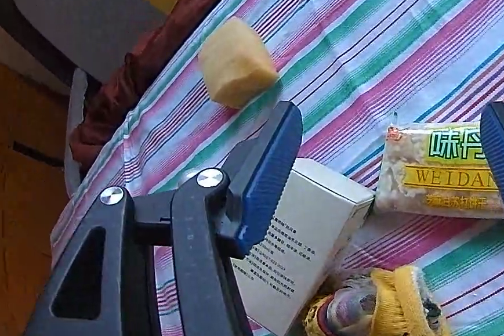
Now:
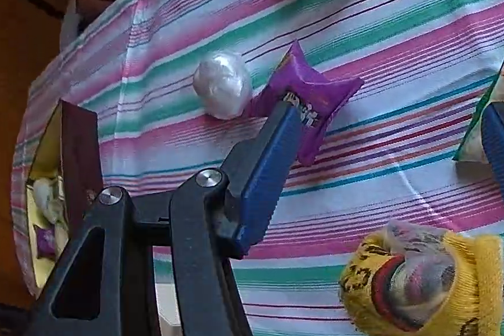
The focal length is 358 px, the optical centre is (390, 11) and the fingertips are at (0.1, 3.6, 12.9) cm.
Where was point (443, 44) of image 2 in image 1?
[349, 124]
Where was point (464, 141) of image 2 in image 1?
[374, 199]
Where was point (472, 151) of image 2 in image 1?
[382, 205]
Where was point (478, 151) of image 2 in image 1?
[386, 203]
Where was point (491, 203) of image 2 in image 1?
[415, 241]
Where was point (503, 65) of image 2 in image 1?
[387, 131]
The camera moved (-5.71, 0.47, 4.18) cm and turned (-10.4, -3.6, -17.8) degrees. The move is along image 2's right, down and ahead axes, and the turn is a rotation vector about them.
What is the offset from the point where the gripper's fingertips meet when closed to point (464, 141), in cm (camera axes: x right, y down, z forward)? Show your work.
In image 1: (374, 199)
Lens distortion: too large to triangulate
Depth ≈ 15.4 cm
Right of the camera ≈ 3.4 cm
Down from the camera ≈ 6.0 cm
Offset = (right, down, depth) − fingertips = (3.4, 6.0, 15.4) − (0.1, 3.6, 12.9) = (3.3, 2.4, 2.5) cm
Between the fingers? no
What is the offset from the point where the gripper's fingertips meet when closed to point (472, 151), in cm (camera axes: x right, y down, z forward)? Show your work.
In image 1: (382, 205)
Lens distortion: too large to triangulate
Depth ≈ 14.8 cm
Right of the camera ≈ 3.7 cm
Down from the camera ≈ 6.3 cm
Offset = (right, down, depth) − fingertips = (3.7, 6.3, 14.8) − (0.1, 3.6, 12.9) = (3.6, 2.7, 1.9) cm
Between the fingers? no
